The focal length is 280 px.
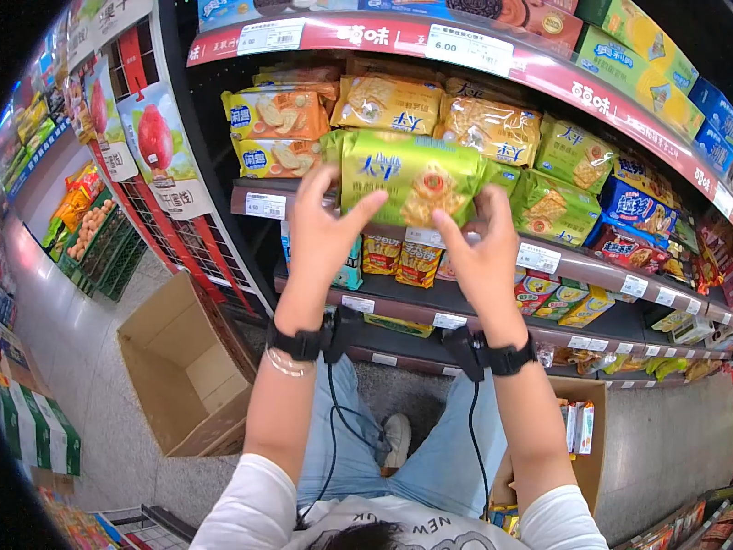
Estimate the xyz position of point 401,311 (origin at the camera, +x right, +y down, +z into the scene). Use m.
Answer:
(0.084, 0.088, 0.673)

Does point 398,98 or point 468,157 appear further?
point 398,98

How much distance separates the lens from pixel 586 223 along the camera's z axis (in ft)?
1.063

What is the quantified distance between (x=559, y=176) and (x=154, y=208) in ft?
2.499

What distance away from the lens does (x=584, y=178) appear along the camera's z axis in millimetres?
316

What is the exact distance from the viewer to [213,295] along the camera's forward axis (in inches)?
28.59

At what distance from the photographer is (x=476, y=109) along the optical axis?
302 mm

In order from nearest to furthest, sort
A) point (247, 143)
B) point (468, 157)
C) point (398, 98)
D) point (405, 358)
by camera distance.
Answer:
point (468, 157), point (398, 98), point (247, 143), point (405, 358)

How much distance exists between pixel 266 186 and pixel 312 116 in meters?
0.143

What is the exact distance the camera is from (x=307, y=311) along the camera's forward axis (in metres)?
0.259

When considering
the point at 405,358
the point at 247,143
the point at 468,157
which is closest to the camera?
the point at 468,157

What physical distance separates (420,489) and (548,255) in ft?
1.593

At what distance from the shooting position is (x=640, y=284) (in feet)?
1.171

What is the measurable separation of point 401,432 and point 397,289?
1.502 feet

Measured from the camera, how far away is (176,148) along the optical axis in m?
0.288

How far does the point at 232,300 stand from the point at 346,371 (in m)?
0.387

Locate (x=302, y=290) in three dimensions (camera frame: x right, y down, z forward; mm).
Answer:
(-58, 14, 253)

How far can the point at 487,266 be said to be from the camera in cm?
23.6

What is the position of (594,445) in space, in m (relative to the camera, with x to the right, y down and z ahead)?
(0.710, 0.562, 0.557)

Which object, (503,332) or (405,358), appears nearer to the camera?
(503,332)

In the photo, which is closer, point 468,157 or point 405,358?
point 468,157

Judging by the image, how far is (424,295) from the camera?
66.8 cm

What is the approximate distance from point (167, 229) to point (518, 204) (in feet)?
2.418
